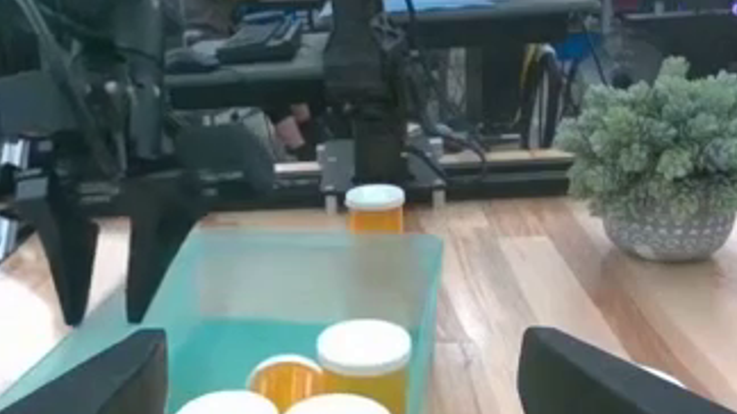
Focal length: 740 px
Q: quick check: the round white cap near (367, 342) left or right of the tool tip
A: From what I can see, right.
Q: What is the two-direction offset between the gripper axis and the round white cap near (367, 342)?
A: Move the gripper 33 millimeters to the right and 118 millimeters down.
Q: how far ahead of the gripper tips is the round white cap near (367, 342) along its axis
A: 214 millimeters.
